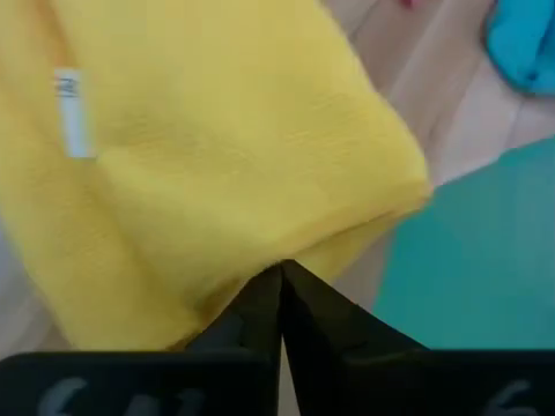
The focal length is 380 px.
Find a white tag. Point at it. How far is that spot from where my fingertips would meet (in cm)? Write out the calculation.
Where the fingertips would meet: at (277, 277), depth ≈ 11.0 cm
White tag: at (73, 112), depth ≈ 9.2 cm
Ahead = object depth - fingertip depth = 9.2 - 11.0 = -1.8 cm
Right of the fingertips ≈ -5.2 cm
Down from the fingertips ≈ -4.4 cm
Total distance = √(ahead² + right² + down²) = √((-1.8)² + (-5.2)² + (-4.4)²) = 7.0 cm
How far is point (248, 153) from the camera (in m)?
0.103
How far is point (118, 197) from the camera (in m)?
0.095
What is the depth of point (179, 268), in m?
0.096
